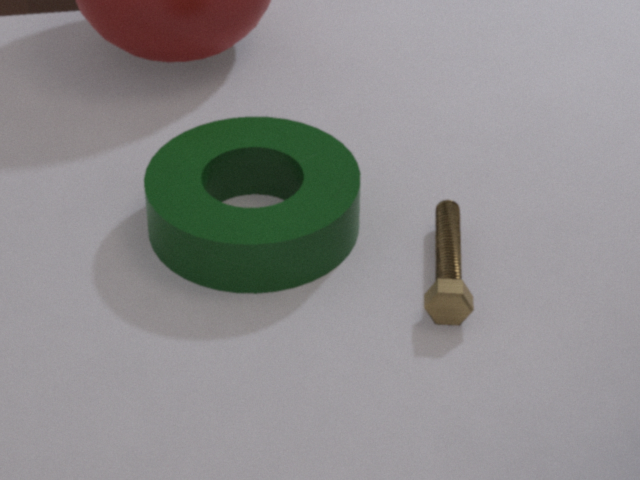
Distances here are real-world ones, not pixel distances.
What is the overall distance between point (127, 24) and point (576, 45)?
17.2 centimetres

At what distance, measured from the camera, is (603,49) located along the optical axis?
20.66 inches

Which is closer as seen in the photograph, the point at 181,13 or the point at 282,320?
the point at 282,320

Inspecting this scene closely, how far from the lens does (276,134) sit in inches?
17.53

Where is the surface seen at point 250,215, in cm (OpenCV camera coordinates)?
(-2.1, -0.7, 41.2)

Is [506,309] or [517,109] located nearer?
[506,309]

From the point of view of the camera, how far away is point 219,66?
51.4cm

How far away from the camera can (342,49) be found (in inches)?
20.62

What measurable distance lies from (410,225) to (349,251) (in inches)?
0.98

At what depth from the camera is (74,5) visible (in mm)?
1766

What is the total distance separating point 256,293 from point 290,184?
0.152 feet

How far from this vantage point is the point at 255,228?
1.335ft

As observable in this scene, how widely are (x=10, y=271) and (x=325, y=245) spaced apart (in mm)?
97

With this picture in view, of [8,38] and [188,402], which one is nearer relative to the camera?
[188,402]

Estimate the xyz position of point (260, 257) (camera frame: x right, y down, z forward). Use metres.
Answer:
(-0.017, 0.005, 0.404)

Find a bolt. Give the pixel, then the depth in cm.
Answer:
[448,284], 39.7 cm

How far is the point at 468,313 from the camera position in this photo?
39.8cm

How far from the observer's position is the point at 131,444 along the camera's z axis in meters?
0.365
